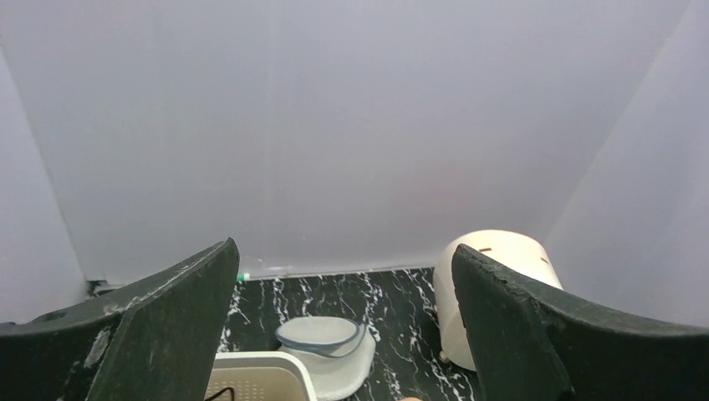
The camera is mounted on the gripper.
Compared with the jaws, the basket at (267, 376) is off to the left.
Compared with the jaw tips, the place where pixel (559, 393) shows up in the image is lower.
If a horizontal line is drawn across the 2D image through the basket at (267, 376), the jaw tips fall above it.
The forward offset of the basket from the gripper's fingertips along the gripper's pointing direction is 5.2 centimetres.
